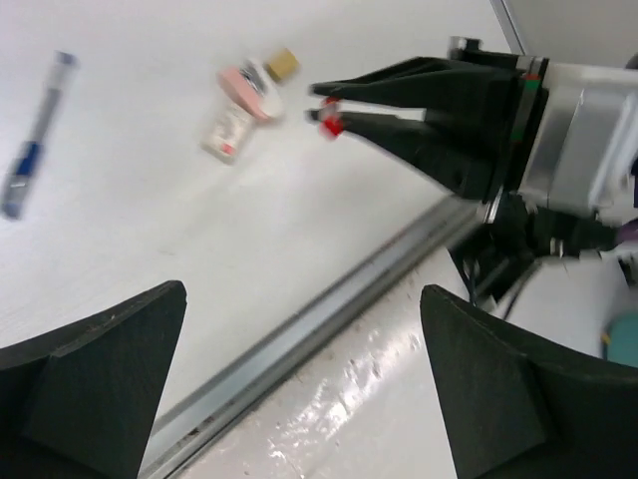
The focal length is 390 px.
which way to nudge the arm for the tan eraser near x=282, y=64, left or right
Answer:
To line up with the tan eraser near x=282, y=64, the gripper must shift left.
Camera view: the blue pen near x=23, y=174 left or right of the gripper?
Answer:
To reach the blue pen near x=23, y=174, the hand has to go left.
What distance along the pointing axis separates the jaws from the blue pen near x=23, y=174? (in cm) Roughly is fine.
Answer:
Projected onto the approach axis, the distance from the fingertips to the blue pen near x=23, y=174 comes to 16 cm.
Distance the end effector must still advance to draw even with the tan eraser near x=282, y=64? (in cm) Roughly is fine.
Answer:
Projected onto the approach axis, the distance from the fingertips to the tan eraser near x=282, y=64 comes to 33 cm.
